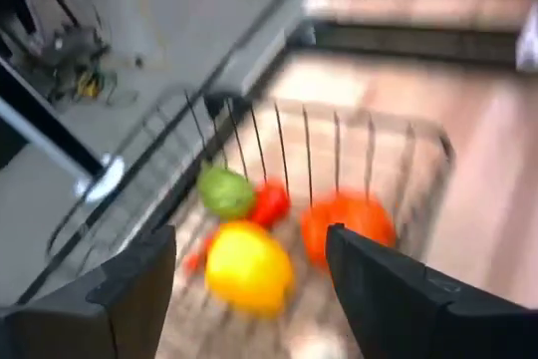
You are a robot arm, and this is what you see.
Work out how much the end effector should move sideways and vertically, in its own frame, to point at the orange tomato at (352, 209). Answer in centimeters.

right 10.1 cm; down 6.2 cm

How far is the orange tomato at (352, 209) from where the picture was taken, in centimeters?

28.0 cm

